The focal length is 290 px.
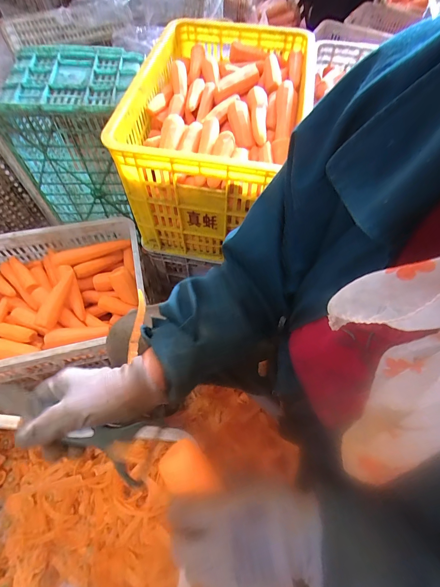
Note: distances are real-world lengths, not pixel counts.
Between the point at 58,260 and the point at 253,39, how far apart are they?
0.774m

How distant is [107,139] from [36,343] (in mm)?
523

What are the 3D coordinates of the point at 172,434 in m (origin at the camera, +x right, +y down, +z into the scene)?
(-0.082, 0.244, 0.496)

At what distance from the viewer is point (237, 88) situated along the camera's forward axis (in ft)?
2.108

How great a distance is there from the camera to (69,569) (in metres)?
0.643

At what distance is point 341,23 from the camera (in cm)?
141.5

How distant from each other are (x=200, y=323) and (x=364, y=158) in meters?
0.206

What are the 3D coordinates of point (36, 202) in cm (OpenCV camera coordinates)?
(-66.9, -33.3, 104.7)

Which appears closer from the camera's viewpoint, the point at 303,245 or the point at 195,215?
the point at 303,245

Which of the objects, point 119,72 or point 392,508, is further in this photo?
point 119,72

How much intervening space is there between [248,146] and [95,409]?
54.8cm

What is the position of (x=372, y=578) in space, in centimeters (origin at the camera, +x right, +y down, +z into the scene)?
(11.6, 21.8, 21.9)

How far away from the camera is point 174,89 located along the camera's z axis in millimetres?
670

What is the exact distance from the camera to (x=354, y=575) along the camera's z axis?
0.223 meters

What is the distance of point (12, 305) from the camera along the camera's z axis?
0.782m

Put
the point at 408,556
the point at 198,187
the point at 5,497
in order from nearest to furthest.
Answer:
the point at 408,556 < the point at 198,187 < the point at 5,497

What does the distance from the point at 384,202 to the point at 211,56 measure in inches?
30.86

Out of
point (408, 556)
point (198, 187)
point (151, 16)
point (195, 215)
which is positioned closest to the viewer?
point (408, 556)

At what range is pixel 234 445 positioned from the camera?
2.059 feet

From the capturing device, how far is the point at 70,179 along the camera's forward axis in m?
0.859

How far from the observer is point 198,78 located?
0.674m

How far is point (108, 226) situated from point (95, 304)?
0.740 feet

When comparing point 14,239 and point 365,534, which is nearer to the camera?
point 365,534
